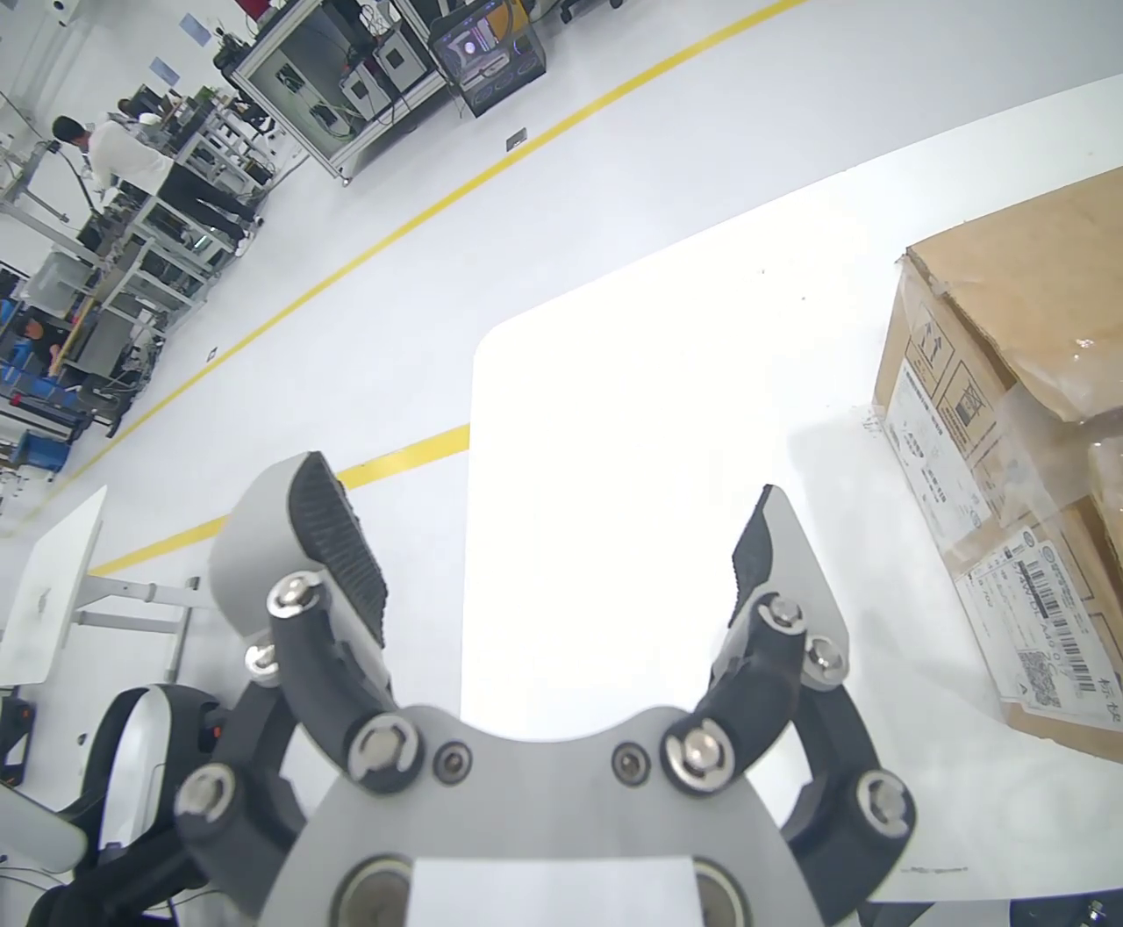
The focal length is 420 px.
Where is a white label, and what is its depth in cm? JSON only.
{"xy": [945, 487], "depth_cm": 23.5}
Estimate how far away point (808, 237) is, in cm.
41.2
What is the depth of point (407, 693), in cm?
116.2
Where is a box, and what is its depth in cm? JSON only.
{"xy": [1000, 377], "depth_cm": 16.0}
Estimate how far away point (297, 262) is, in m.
2.968
